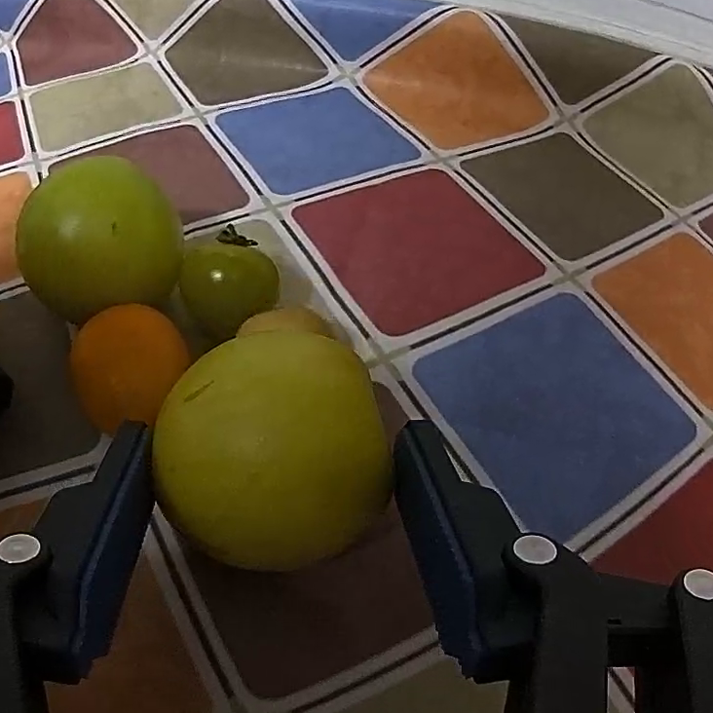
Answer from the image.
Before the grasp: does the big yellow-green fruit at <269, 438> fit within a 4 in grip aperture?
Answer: yes
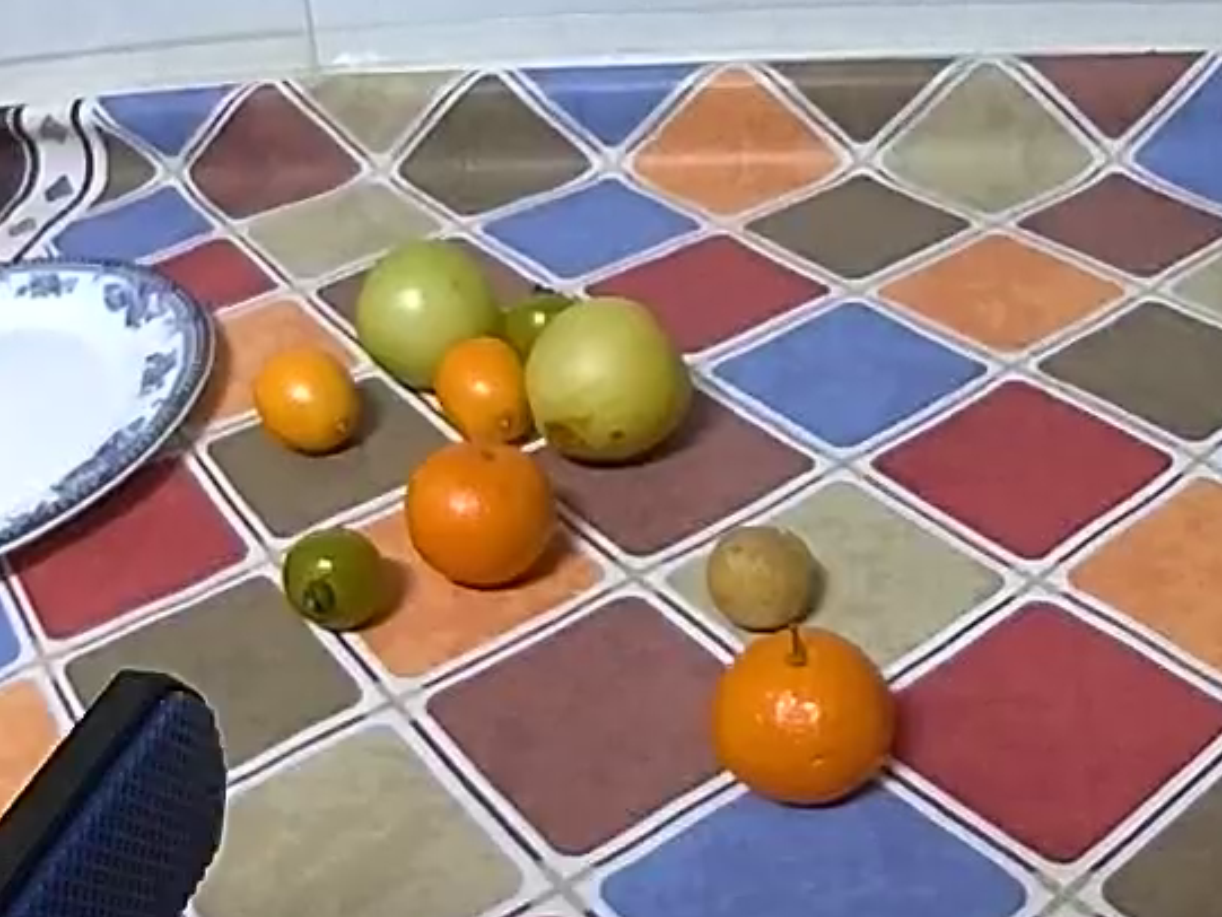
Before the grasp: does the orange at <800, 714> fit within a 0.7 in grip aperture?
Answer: no
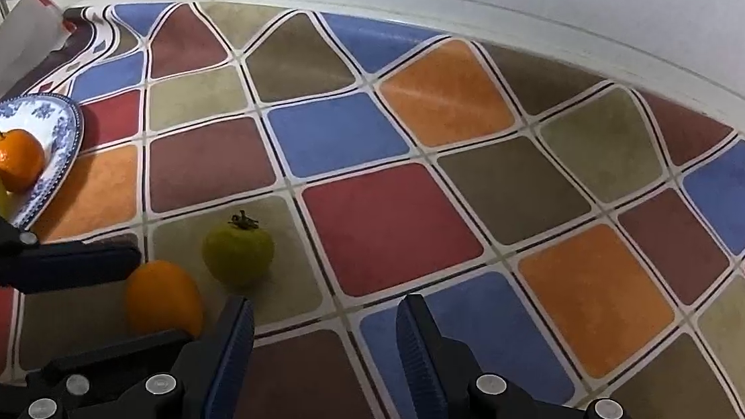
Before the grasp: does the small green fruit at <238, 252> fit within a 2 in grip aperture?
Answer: yes
